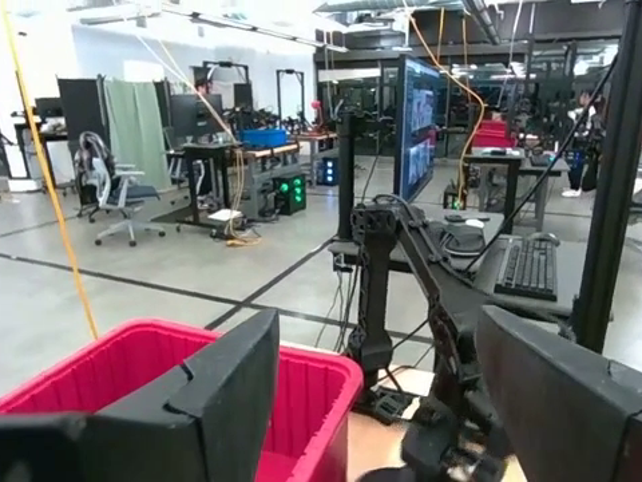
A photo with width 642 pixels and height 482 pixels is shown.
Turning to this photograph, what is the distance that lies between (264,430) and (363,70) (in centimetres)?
593.8

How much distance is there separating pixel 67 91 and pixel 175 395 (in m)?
5.762

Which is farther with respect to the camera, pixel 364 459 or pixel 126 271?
pixel 126 271

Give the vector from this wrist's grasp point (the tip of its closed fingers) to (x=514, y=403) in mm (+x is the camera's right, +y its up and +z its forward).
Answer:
(25, -13, -23)

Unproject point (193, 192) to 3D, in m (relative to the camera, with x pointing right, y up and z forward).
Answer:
(-1.323, 0.506, 4.547)

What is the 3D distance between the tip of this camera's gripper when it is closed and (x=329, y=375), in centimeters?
56.4

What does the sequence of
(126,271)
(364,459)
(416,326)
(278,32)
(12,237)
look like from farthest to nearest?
(278,32), (12,237), (126,271), (416,326), (364,459)

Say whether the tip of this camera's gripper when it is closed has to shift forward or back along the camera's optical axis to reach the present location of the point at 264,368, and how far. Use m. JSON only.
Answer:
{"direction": "back", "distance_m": 0.021}

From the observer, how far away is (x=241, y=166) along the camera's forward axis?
456.6cm

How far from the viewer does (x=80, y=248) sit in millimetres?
4101

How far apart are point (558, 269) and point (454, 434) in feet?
3.089

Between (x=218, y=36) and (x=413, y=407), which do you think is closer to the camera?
(x=413, y=407)

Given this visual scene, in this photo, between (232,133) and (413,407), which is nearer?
(413,407)

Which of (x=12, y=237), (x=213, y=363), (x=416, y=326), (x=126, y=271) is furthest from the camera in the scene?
(x=12, y=237)

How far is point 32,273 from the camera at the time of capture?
3.560m

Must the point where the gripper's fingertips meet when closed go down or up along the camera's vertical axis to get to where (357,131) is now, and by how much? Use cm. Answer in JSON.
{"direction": "up", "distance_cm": 34.4}

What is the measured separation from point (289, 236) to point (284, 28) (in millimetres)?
2864

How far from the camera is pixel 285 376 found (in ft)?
2.215

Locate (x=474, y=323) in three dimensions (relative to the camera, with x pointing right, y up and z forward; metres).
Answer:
(0.184, -0.099, 0.512)

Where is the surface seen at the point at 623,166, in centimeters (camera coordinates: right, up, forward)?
(38.9, 9.5, 53.7)

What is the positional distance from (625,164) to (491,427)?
37.3cm

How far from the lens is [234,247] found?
4.050 meters

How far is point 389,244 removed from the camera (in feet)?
2.342

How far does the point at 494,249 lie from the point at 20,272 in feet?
12.237

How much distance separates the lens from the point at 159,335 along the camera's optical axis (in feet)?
2.448

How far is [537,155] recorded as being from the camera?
3.399 metres

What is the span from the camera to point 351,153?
1.287 m
